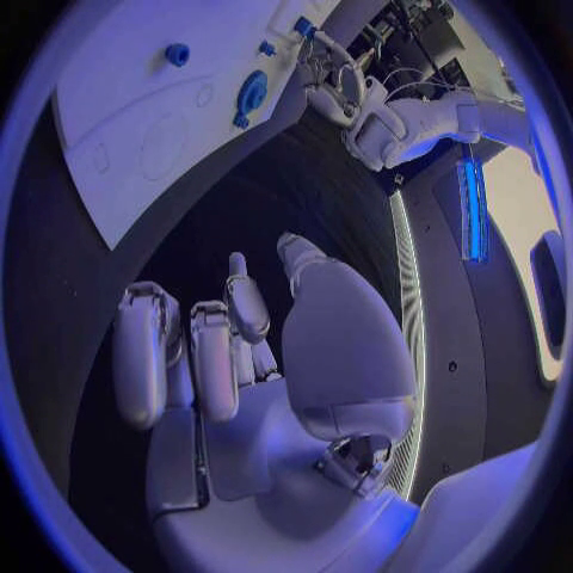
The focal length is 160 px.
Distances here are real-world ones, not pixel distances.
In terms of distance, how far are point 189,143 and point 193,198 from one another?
133 millimetres

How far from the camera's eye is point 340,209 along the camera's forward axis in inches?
52.12

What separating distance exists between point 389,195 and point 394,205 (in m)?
0.280

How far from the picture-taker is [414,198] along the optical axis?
2035 millimetres

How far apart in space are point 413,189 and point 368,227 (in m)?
1.713

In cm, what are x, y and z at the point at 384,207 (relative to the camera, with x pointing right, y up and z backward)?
(170.4, 105.6, -223.1)

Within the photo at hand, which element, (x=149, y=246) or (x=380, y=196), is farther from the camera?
(x=380, y=196)

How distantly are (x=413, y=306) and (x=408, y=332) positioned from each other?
0.279 m

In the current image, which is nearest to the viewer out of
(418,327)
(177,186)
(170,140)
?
(170,140)

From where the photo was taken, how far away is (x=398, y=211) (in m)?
2.335

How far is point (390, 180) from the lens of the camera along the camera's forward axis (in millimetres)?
2396

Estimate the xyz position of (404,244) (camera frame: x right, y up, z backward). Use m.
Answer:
(1.871, 0.521, -2.025)

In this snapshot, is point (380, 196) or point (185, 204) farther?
point (380, 196)

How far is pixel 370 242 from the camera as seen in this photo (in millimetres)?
1549

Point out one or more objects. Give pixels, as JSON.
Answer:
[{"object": "board", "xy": [119, 121]}]

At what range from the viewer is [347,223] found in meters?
1.344

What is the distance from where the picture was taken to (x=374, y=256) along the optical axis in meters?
1.536

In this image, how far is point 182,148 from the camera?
0.464ft
